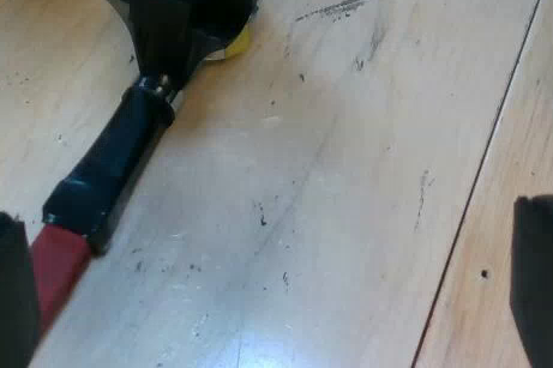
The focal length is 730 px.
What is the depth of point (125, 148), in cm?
31.4
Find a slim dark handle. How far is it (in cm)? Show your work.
Location: (83, 200)
Edges: (72, 231), (156, 89)
Apparent size = √((156 − 72)² + (231 − 89)²) = 165 px
Actual size ≈ 7.1 cm
Distance from the camera = focal length × actual size ÷ apparent size = 730 × 7.1 ÷ 165 = 31.4 cm
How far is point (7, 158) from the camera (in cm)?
32.8
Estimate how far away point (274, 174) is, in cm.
33.5
